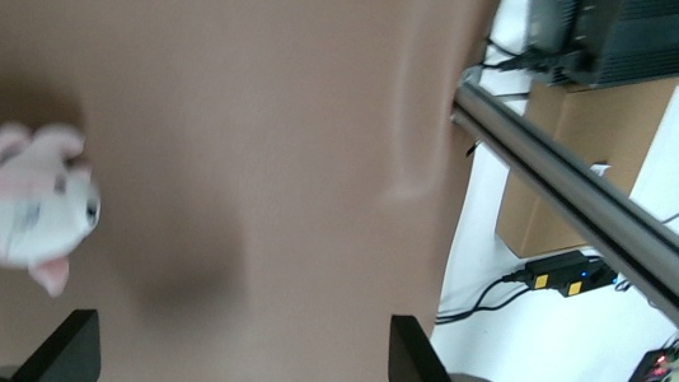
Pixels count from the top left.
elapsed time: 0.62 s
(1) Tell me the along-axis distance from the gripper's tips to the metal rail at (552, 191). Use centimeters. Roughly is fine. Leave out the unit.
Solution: 33
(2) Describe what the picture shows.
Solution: A pink and white plush toy lies on a brown surface near dark gripper fingers, with a metal bar, a cardboard box and black electronics with cables off to the right.
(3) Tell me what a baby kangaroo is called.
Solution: a joey
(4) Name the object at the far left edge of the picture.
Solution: a pink and white stuffed toy
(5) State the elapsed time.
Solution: The elapsed time is 0.62 s.
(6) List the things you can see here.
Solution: plush toy, brown surface, gripper fingers, metal bar, cardboard box, black electronics, cables
